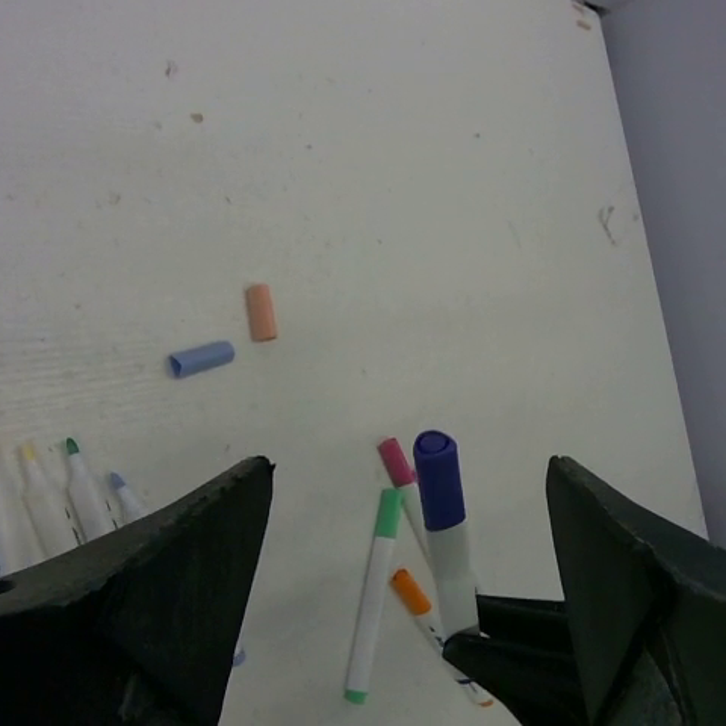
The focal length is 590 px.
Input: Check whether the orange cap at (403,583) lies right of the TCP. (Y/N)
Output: N
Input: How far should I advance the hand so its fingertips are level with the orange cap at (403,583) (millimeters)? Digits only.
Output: 66
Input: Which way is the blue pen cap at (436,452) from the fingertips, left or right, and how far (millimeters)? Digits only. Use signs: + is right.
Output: +5
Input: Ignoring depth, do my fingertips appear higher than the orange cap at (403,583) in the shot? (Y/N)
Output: Y
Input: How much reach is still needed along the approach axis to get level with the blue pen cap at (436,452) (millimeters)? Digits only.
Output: 7
